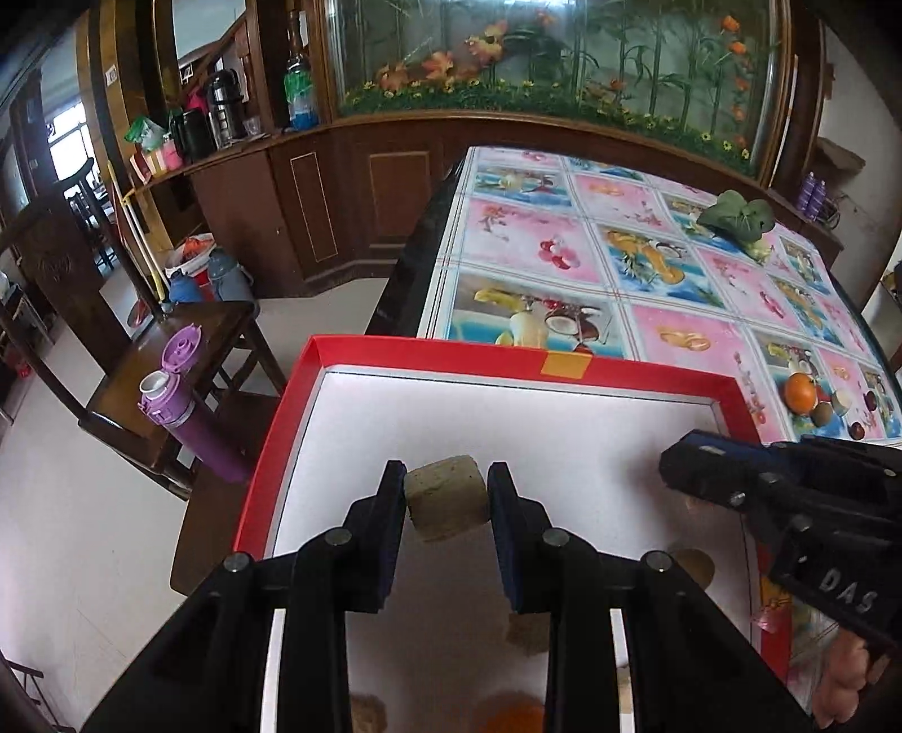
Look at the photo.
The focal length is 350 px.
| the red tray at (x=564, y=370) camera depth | 18 centimeters |
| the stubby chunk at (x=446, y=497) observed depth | 10 centimeters |
